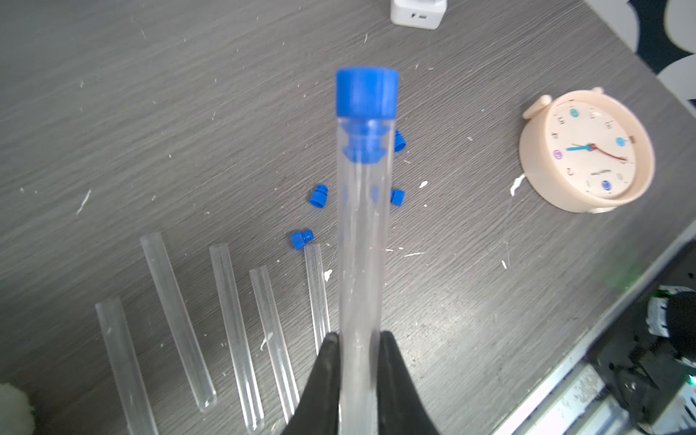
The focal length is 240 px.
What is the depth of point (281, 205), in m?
0.249
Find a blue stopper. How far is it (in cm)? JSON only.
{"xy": [320, 195], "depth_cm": 24.8}
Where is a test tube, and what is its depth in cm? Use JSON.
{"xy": [153, 243], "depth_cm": 22.9}
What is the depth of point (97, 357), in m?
0.204
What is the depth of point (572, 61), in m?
0.334
